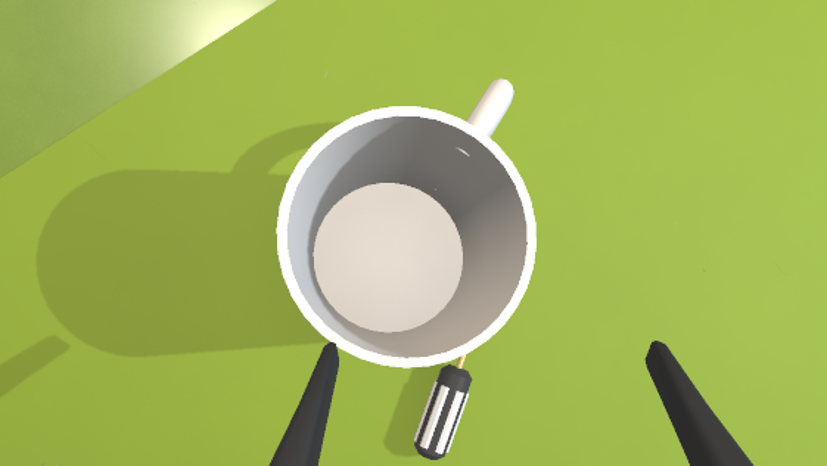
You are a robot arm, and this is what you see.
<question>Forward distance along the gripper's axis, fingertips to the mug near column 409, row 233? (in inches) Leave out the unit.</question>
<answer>5.3</answer>
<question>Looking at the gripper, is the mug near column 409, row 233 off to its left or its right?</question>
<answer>left</answer>
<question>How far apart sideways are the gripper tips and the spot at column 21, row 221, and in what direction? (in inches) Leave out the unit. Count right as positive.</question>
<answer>-7.9</answer>
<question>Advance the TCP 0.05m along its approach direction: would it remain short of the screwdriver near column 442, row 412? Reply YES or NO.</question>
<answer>YES</answer>
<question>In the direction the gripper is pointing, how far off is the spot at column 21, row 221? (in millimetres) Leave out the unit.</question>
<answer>117</answer>
